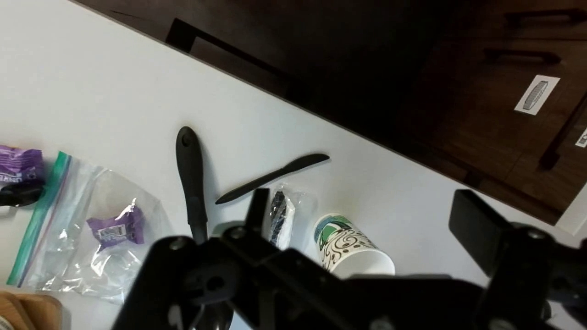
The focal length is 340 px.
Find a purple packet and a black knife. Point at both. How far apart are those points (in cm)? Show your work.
Purple packet: pixel (120, 230), depth ≈ 41.4 cm
Black knife: pixel (275, 175), depth ≈ 45.0 cm
Difference across the image ≈ 20.0 cm
Depth difference = 45.0 − 41.4 = 3.6 cm
Distance = √(difference across the image² + depth difference²) = √(20.0² + 3.6²) = 20.3 cm
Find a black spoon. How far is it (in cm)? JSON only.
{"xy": [191, 174], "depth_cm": 40.0}
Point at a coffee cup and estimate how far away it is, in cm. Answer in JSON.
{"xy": [343, 242], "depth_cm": 42.0}
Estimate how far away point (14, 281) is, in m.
0.418
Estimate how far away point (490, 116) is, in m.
0.922
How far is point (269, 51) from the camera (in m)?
1.221
